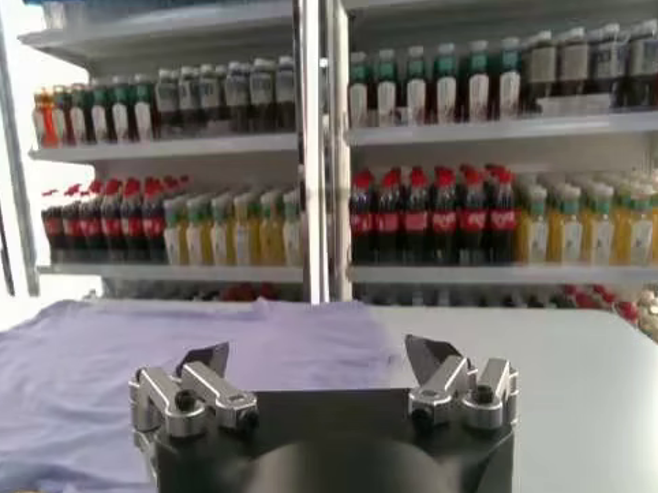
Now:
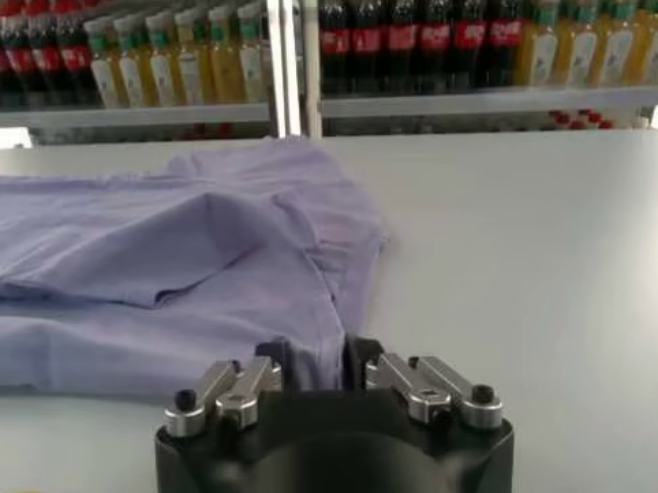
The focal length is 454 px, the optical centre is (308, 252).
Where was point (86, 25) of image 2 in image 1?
[165, 202]
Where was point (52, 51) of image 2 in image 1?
[136, 220]
